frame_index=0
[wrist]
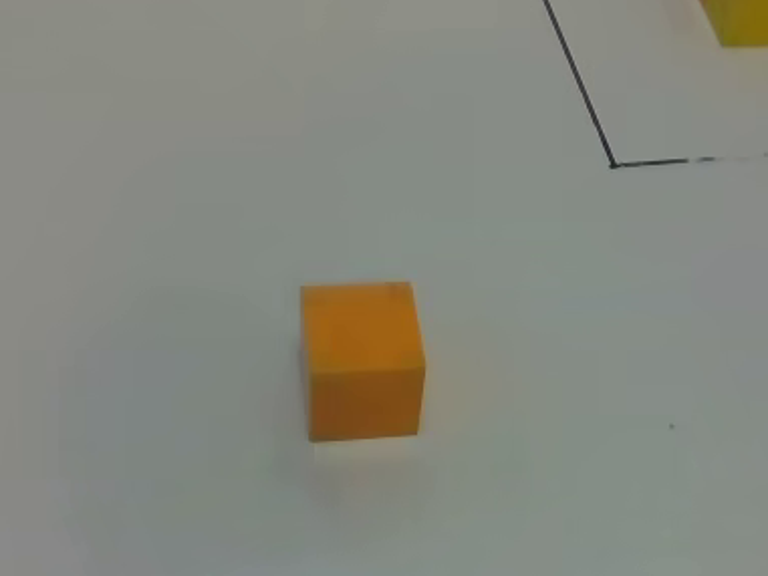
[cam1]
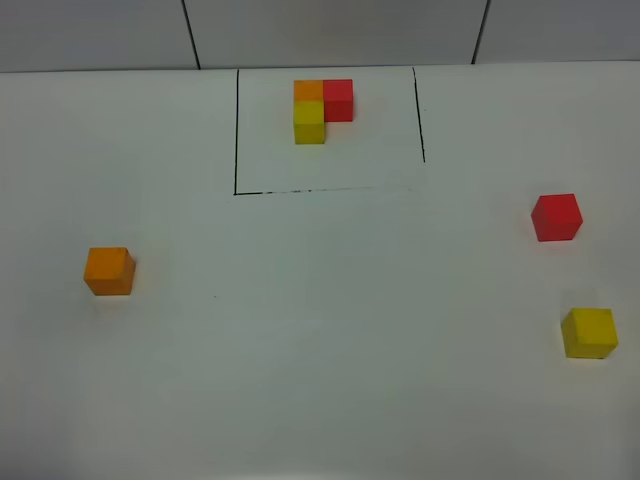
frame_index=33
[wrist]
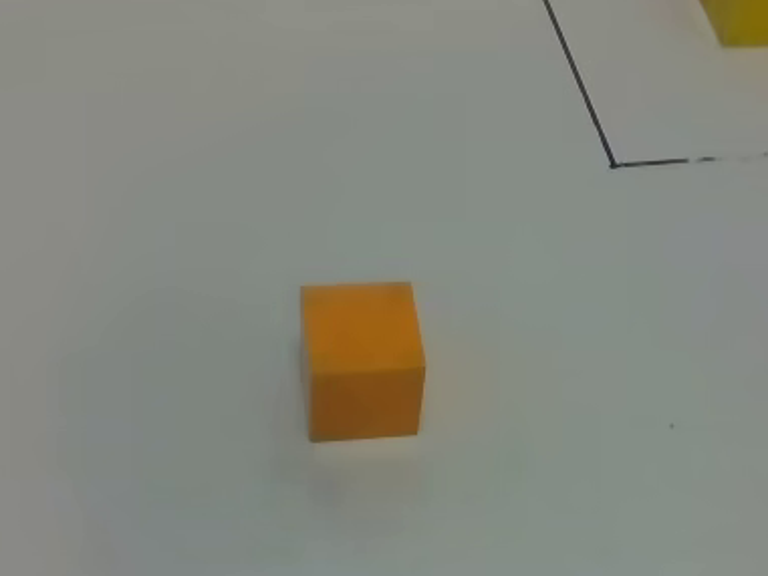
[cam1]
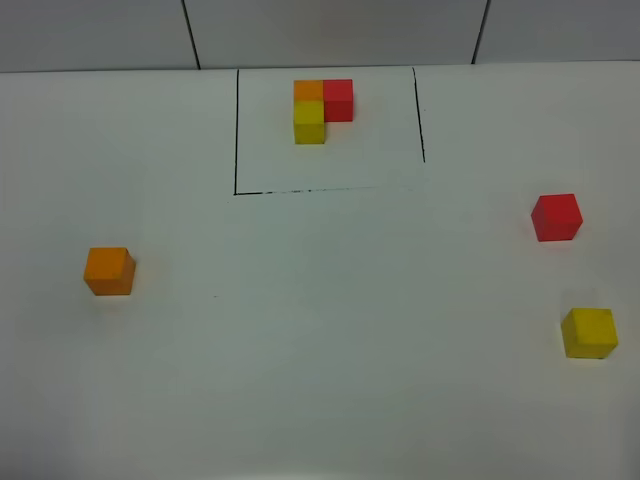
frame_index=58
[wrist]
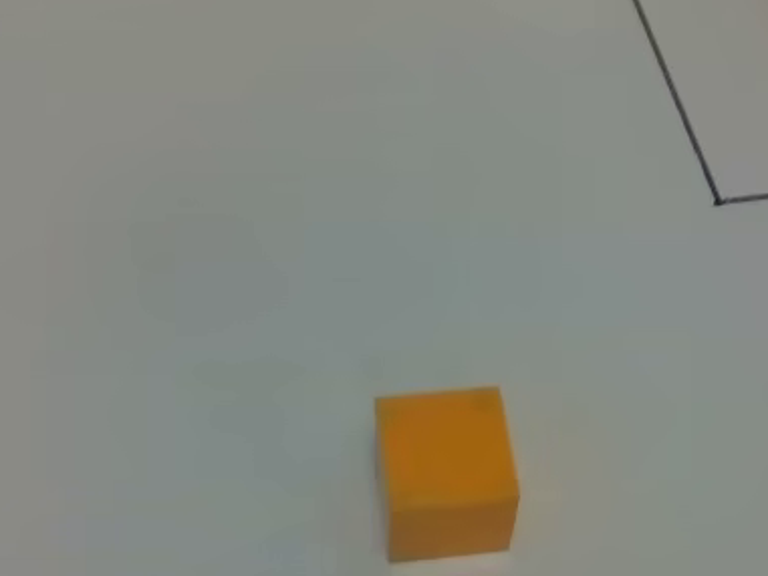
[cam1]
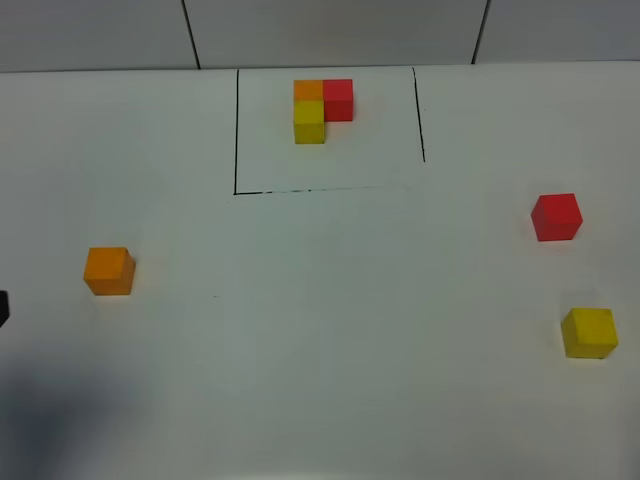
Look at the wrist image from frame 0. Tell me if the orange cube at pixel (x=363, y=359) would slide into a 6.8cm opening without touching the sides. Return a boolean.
true
